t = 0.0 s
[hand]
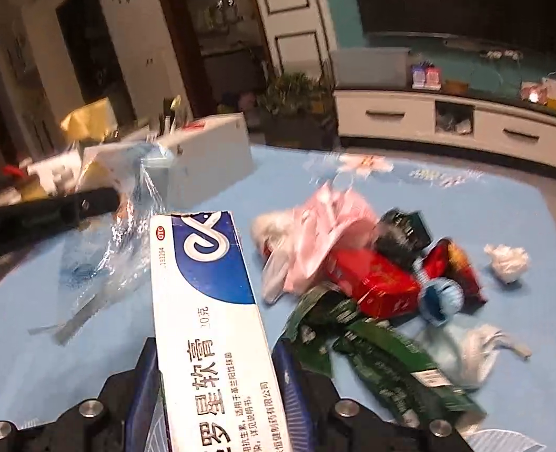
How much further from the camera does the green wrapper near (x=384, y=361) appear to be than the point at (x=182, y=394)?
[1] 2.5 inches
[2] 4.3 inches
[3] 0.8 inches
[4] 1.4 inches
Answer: [2] 4.3 inches
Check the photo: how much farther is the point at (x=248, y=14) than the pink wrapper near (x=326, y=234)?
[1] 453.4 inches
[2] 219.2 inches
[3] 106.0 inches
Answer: [3] 106.0 inches
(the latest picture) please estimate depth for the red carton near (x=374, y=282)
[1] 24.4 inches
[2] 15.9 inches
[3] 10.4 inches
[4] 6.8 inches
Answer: [3] 10.4 inches
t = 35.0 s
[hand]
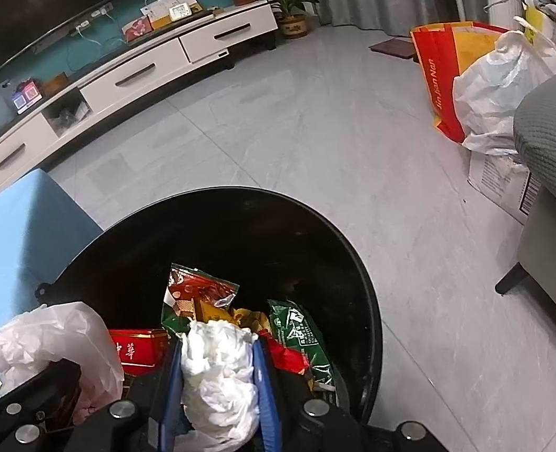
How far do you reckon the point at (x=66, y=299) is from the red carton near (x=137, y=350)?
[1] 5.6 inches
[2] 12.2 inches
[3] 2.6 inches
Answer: [3] 2.6 inches
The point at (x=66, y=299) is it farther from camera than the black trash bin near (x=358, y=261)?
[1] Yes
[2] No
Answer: [1] Yes
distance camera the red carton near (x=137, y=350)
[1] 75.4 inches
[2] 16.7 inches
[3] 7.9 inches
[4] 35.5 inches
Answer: [3] 7.9 inches
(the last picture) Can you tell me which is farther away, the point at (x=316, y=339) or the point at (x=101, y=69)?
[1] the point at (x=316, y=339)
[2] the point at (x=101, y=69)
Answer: [2] the point at (x=101, y=69)
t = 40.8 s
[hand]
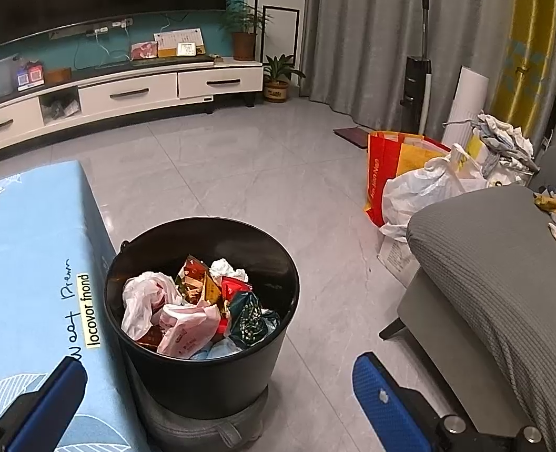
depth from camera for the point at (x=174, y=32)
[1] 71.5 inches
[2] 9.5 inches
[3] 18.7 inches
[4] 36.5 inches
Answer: [1] 71.5 inches
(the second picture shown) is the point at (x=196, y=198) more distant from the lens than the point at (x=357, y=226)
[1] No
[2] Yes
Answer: [1] No
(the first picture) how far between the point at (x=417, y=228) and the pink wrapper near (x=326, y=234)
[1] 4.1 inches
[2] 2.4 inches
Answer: [1] 4.1 inches
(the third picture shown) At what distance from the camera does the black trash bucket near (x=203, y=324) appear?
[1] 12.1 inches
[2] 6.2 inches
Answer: [1] 12.1 inches
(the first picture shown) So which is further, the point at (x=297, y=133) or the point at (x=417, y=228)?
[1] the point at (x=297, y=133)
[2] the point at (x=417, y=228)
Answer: [1] the point at (x=297, y=133)
